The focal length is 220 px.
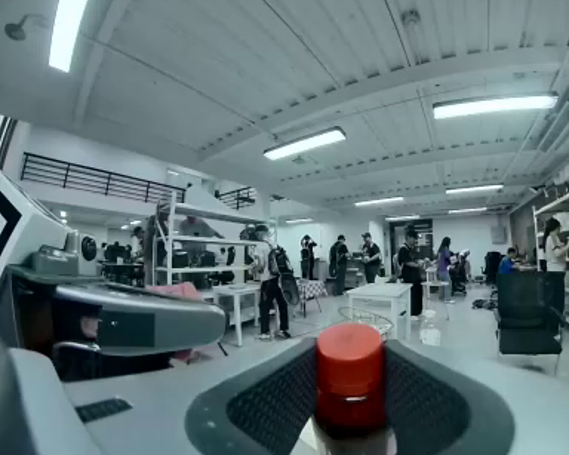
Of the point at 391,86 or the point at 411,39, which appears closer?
the point at 411,39

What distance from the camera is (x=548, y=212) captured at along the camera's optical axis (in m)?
2.070

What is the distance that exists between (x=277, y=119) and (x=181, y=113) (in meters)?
1.296

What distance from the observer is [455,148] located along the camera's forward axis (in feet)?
9.079

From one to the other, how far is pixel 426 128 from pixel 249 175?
138.57 inches

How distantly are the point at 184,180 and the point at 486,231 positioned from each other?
10.998 metres

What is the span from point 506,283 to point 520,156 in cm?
297.5

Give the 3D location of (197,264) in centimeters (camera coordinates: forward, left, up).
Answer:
(337.9, 130.3, -53.9)

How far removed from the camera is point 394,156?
11.346ft

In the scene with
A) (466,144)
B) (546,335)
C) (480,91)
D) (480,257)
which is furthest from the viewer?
(480,257)

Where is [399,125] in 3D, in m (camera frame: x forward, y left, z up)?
(2.562, -1.469, 1.407)

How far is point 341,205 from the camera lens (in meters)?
5.205

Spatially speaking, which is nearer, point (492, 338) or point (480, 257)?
point (492, 338)

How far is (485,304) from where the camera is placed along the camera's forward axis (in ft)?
10.221

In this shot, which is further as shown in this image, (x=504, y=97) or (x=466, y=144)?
(x=466, y=144)

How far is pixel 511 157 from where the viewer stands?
100.27 inches

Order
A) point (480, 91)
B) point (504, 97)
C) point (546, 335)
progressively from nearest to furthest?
point (546, 335) → point (504, 97) → point (480, 91)

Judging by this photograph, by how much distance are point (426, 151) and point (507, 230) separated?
3.657 meters

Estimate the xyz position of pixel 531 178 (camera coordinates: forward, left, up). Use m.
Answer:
(2.854, -5.153, 1.132)

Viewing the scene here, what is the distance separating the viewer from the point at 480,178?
3.675 meters

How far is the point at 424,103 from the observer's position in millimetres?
2028

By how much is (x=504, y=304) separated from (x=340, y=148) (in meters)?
3.143

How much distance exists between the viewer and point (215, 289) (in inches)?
129.61
